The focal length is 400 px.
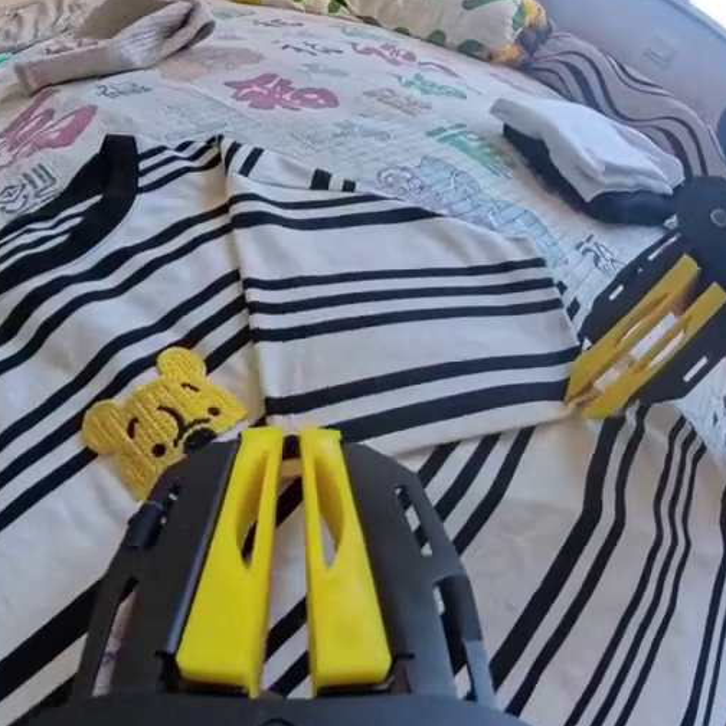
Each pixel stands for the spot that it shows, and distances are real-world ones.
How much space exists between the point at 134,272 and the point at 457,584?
0.742ft

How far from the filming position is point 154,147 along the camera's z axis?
27.9 cm

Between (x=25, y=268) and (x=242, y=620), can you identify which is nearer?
(x=242, y=620)

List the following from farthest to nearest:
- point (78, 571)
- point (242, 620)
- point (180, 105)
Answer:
1. point (180, 105)
2. point (78, 571)
3. point (242, 620)

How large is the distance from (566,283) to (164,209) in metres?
0.326

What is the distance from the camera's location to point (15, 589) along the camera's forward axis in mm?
107

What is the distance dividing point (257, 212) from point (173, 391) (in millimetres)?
145

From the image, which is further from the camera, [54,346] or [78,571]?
[54,346]

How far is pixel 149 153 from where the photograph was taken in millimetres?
274

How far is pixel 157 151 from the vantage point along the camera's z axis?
0.279m

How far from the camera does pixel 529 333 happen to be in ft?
0.878

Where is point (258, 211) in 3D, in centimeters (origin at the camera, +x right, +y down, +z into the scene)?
(-6.7, -10.5, 26.0)

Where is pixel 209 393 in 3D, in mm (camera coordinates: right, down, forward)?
(-72, 14, 180)

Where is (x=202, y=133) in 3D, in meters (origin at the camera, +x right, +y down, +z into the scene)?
(-0.146, -0.231, 0.344)

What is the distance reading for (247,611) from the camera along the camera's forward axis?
61mm

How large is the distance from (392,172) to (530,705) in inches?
15.95

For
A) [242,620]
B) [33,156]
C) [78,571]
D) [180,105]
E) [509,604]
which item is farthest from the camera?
[180,105]

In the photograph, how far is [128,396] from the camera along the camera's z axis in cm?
16.3

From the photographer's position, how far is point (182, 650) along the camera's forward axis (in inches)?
2.03

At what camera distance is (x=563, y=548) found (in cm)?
18.8

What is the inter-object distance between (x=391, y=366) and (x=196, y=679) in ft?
0.594

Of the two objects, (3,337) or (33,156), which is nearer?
(3,337)

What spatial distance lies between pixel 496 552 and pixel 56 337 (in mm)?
248
